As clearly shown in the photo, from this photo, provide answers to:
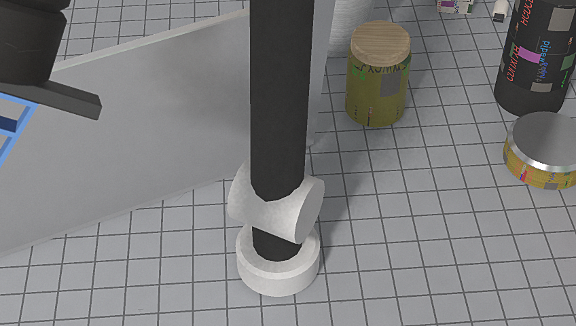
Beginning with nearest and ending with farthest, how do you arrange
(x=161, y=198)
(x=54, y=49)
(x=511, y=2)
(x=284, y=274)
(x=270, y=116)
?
1. (x=54, y=49)
2. (x=270, y=116)
3. (x=284, y=274)
4. (x=161, y=198)
5. (x=511, y=2)

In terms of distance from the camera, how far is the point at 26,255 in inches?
30.20

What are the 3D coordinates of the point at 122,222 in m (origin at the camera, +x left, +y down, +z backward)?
(0.161, 0.058, -0.793)

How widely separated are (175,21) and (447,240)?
447 mm

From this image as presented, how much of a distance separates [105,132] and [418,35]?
1.475 ft

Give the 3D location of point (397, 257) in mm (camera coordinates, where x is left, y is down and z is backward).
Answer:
(-102, 88, -762)

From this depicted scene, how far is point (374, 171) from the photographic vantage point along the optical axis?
83.6 cm

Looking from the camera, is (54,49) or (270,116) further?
(270,116)

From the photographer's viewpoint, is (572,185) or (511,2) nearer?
(572,185)

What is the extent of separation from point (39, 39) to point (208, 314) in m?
0.48

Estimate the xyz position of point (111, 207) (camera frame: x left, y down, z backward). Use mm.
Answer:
(169, 43, -780)

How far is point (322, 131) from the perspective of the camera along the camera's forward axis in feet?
2.87

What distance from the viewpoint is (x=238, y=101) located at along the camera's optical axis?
73.3 centimetres

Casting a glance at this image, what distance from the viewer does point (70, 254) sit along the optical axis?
767 mm

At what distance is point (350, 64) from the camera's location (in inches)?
32.83

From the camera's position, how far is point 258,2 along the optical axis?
538mm

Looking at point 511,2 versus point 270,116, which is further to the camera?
point 511,2

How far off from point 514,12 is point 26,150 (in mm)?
492

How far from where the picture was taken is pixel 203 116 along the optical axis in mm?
728

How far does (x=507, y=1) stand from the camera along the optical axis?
1.03 metres

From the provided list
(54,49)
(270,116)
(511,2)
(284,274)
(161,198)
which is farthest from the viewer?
(511,2)

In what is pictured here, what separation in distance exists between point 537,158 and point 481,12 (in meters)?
0.28

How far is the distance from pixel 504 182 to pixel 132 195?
1.215 ft
